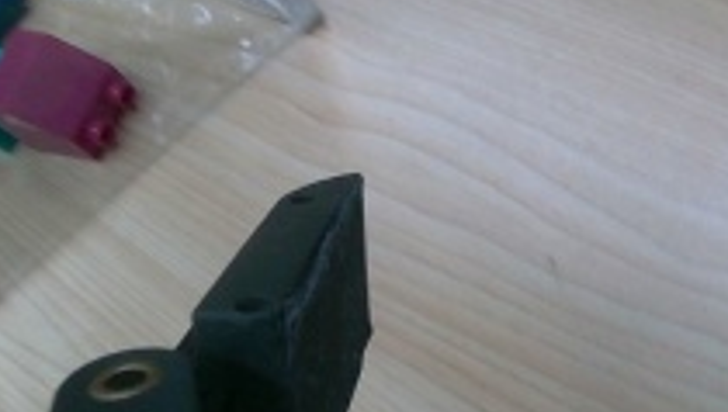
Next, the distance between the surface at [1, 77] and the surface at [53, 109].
about 19 millimetres
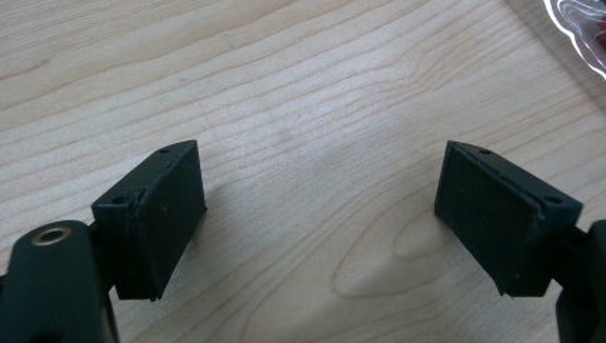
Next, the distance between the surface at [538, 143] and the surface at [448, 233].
about 53 millimetres
